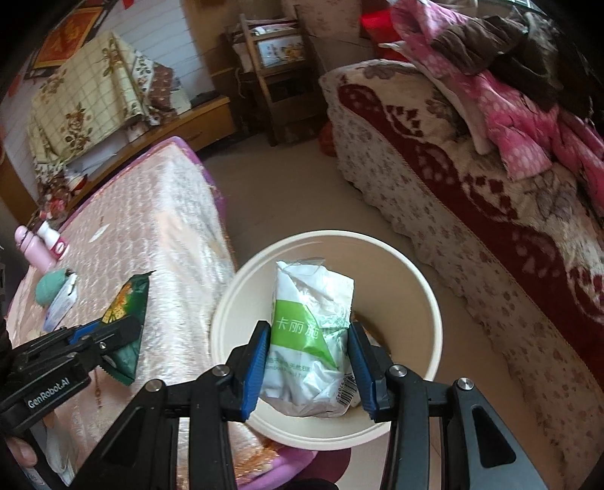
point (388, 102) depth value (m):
0.409
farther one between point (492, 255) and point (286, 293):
point (492, 255)
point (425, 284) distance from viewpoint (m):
0.239
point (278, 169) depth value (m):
1.121
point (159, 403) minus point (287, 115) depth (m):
-1.049
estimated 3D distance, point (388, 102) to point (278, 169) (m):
0.797
